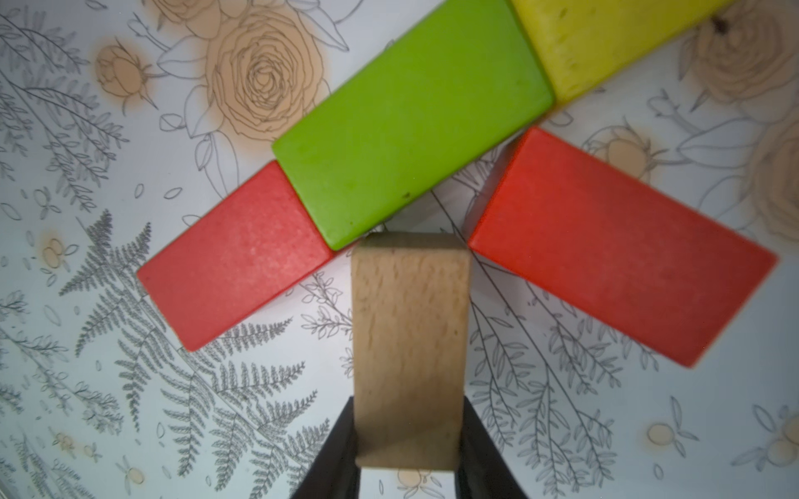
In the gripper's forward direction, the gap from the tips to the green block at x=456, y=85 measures 0.9 cm.
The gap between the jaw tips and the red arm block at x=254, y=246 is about 6.9 cm.
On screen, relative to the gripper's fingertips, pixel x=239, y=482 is lower.
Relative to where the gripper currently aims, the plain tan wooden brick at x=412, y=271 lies 0.2 cm to the right and 5.3 cm up.
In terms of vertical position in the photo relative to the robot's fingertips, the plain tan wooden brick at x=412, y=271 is further up.
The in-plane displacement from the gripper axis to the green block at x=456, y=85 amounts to 1.1 cm to the right and 9.1 cm up.
